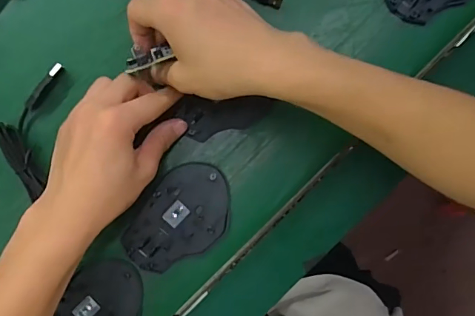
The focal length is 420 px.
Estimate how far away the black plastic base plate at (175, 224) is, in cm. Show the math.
Endpoints: (134, 263), (223, 174)
Physical size ≈ 11.5 cm
Size in pixels = √((223 - 134)² + (263 - 174)²) = 126 px
Depth = focal length × physical size / size in pixels = 420 × 11.5 / 126 = 38.3 cm
